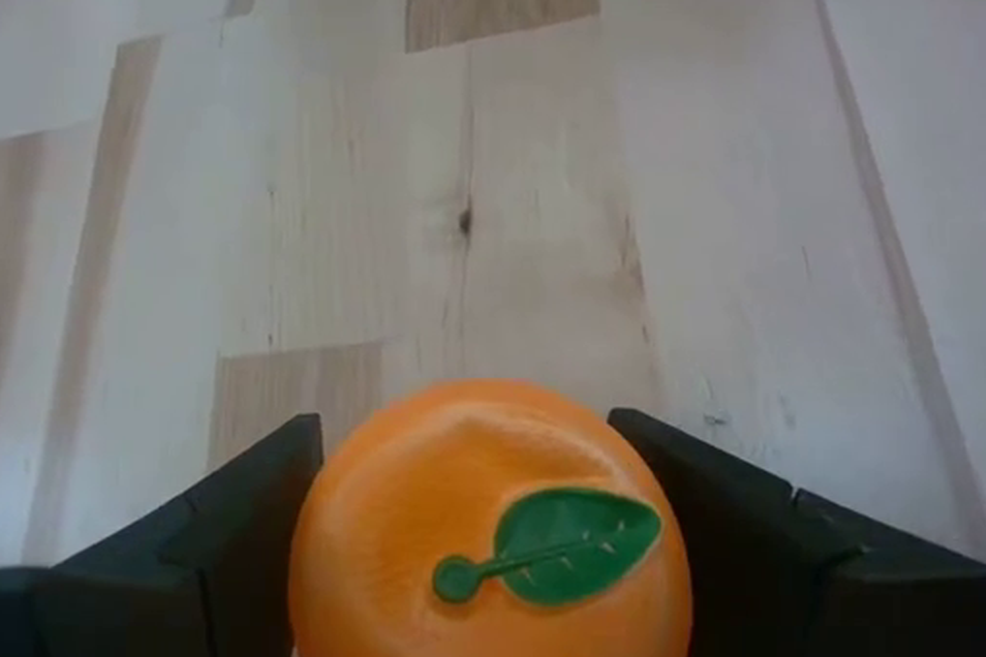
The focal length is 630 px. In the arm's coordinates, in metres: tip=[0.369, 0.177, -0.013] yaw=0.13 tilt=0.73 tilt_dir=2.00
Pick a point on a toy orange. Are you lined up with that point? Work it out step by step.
Toy orange: pixel (493, 545)
Where the gripper would land if lowered vertically: (469, 435)
Gap right in the picture ≈ 0.008 m
Gap up in the picture ≈ -0.018 m
Picture right, in the arm's axes = (cos(yaw), sin(yaw)) = (cos(0.13), sin(0.13)) = (0.992, 0.130)
Picture up, in the arm's axes = (-sin(yaw), cos(yaw)) = (-0.130, 0.992)
Move = gap right * picture right + gap up * picture up = 0.008 * (0.992, 0.130) + (-0.018) * (-0.130, 0.992) = (0.010, -0.017) m
Goal = tip + move = (0.369, 0.177) + (0.010, -0.017) = (0.379, 0.160) m
Distance to move = sqrt(0.010^2 + (-0.017)^2) = 0.01972 m
Lined up (within 0.02 m)? 0.01972 < 0.02, so yes
